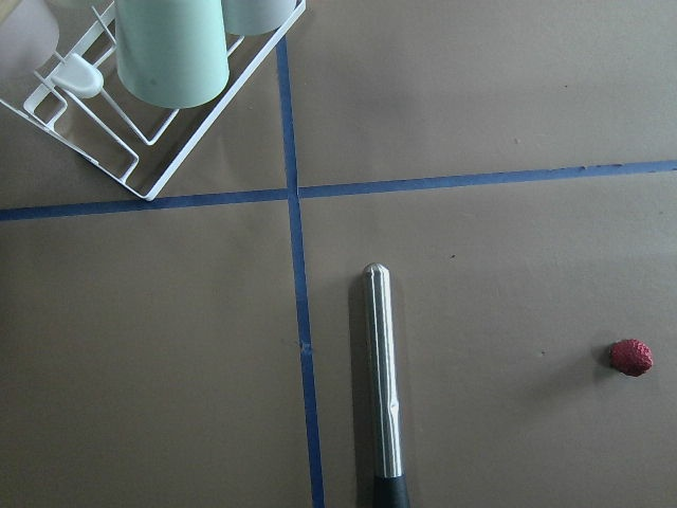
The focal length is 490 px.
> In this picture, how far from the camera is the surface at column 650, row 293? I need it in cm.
Estimated at 43.8 cm.
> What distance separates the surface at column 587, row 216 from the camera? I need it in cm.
Estimated at 44.1 cm.
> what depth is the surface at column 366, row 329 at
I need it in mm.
Approximately 415 mm.
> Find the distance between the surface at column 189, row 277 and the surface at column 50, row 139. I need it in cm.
Estimated: 16.9 cm.
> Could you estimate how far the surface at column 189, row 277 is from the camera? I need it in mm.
Approximately 415 mm.
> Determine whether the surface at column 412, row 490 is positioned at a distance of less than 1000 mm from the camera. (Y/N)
Y
